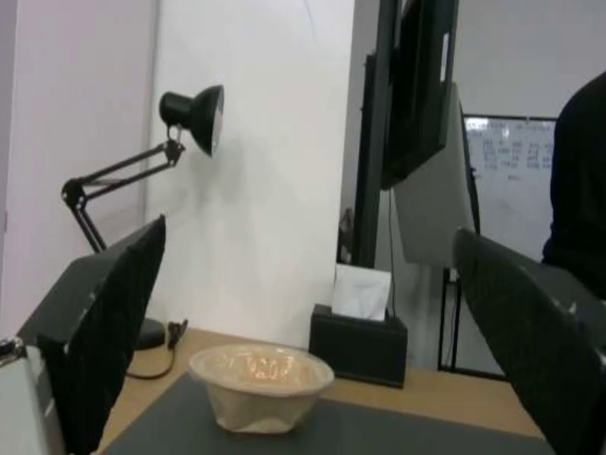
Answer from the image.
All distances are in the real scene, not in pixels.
- Work out how far the point at <180, 3> is from the point at <322, 389>. Round it.
- 86 centimetres
- As seen in the photo, which lies farther from the camera: the point at <320, 230> or the point at <322, 389>?
- The point at <320, 230>
- Which is closer to the camera if you compare the point at <435, 91> and the point at <576, 363>?
- The point at <576, 363>
